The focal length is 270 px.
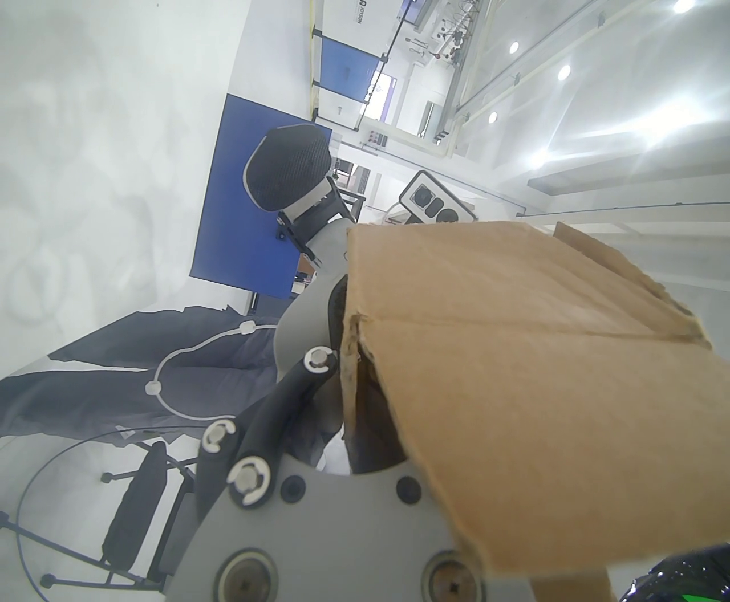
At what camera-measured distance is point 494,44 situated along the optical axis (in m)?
4.662

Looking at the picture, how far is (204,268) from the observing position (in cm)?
60.3

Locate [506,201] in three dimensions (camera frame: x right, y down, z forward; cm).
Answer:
(344.4, -225.8, 610.2)

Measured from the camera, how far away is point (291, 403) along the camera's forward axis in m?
0.078

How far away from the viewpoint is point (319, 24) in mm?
3460

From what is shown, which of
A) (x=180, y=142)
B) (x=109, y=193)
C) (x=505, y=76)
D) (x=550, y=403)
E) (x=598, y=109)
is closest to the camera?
(x=550, y=403)

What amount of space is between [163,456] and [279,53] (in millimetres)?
3667

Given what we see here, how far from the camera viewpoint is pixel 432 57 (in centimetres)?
558.8

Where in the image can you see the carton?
(513, 371)

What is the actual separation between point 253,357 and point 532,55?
617.4cm

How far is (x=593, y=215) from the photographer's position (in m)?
4.438

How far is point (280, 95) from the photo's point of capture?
3.249 m

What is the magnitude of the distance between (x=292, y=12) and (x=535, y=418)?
13.648 feet

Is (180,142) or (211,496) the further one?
(180,142)

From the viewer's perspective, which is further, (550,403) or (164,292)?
(164,292)

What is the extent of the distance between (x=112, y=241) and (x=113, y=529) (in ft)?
4.378

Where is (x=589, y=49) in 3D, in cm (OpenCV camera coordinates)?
(342.9, -367.4, 351.2)

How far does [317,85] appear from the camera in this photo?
467.5 cm
